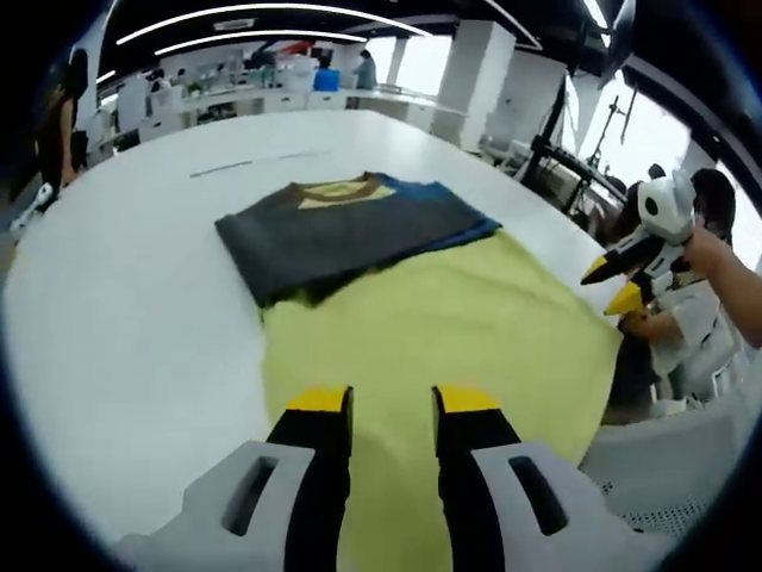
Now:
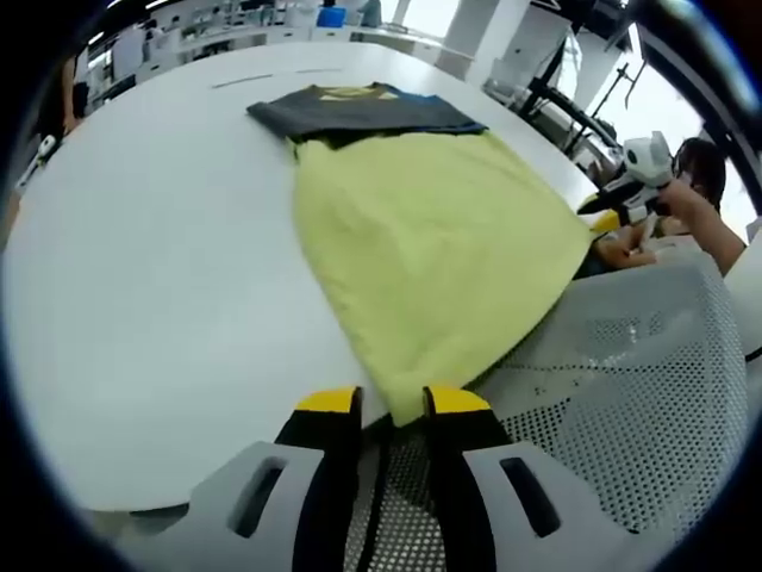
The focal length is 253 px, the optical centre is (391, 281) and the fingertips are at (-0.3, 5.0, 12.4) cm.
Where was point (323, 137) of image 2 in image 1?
[298, 293]
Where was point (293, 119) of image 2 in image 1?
[263, 259]
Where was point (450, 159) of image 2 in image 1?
[459, 294]
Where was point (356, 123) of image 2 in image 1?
[340, 259]
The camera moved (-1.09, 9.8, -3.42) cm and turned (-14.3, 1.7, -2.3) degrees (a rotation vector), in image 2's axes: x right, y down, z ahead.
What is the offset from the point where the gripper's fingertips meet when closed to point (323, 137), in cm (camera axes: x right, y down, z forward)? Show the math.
In image 1: (298, 293)
Lens distortion: too large to triangulate
Depth: about 21.3 cm
Right of the camera: about -6.7 cm
Down from the camera: about -14.1 cm
Offset = (right, down, depth) - fingertips = (-6.7, -14.1, 21.3) - (-0.3, 5.0, 12.4) = (-6.4, -19.1, 8.9) cm
Is that point where the fingertips would close? no
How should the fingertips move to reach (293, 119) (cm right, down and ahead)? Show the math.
In image 1: (263, 259)
Lens distortion: too large to triangulate
Depth: about 21.2 cm
Right of the camera: about -10.3 cm
Down from the camera: about -17.0 cm
Offset = (right, down, depth) - fingertips = (-10.3, -17.0, 21.2) - (-0.3, 5.0, 12.4) = (-10.0, -22.0, 8.8) cm
Is that point where the fingertips would close? no
